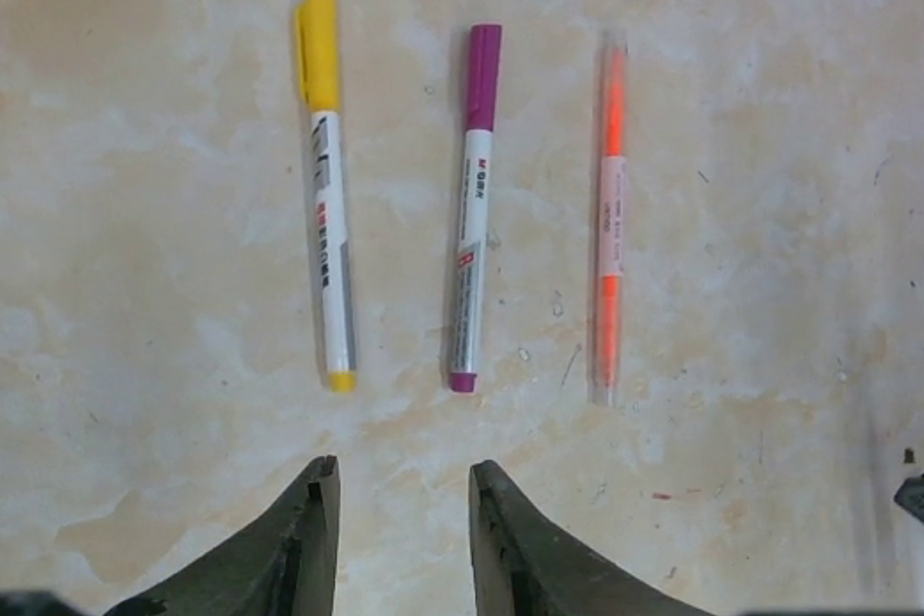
- False or true: from the camera, it is false that the orange pen at pixel (612, 165) is left of the yellow-ended pen at pixel (316, 16)?
- True.
- If a pan meant to centre the orange pen at pixel (612, 165) went the wrong way, which edge of the view would the orange pen at pixel (612, 165) drift toward, right or left?
- Right.
- Which side edge of the image is the yellow-ended pen at pixel (316, 16) not nearer to than the purple pen at pixel (486, 34), left or right?
- Right.
- Scanning the photo bottom row first and moving up, which gets encountered earlier, the purple pen at pixel (486, 34) or the orange pen at pixel (612, 165)?
- The orange pen.
